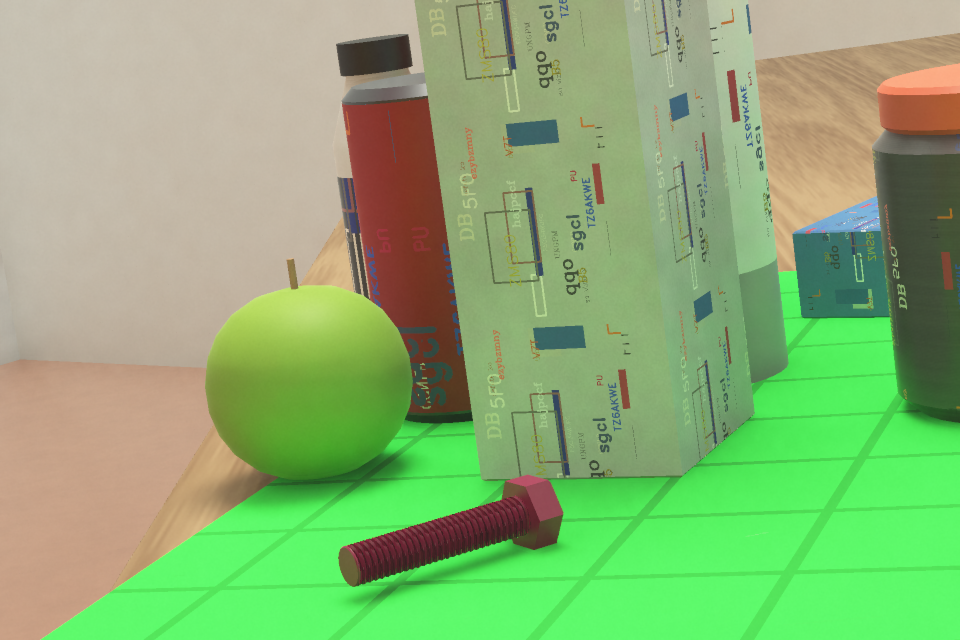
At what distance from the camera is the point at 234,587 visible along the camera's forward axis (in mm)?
646

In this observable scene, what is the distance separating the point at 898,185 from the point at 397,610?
221 millimetres

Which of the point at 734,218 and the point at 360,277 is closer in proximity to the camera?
the point at 734,218

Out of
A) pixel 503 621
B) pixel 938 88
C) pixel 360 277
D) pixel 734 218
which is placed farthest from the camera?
pixel 360 277

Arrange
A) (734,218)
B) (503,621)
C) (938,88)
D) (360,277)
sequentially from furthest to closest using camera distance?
(360,277) → (734,218) → (938,88) → (503,621)

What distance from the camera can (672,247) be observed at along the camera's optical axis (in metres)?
0.699

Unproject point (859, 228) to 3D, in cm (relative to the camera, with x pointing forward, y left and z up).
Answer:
(89.4, -15.0, 3.6)

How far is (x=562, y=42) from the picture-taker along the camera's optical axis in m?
0.682

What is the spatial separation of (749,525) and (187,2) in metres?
3.804

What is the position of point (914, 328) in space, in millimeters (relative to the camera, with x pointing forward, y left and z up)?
(717, -138, -3)

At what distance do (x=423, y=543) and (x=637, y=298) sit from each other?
0.114 m

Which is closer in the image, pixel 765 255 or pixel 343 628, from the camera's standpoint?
pixel 343 628

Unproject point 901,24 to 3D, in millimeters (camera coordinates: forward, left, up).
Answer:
(3340, -621, 435)

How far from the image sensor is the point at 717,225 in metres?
0.738

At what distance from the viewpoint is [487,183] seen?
70.2 centimetres

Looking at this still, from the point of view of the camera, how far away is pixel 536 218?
2.291ft

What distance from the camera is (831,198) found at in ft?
4.045

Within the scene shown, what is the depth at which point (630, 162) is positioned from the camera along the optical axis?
682 mm

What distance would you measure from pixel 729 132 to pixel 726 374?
102 millimetres

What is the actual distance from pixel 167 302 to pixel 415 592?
3.996 m

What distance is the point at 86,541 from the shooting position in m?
3.309

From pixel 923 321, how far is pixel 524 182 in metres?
0.134

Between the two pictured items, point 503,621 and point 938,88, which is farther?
point 938,88
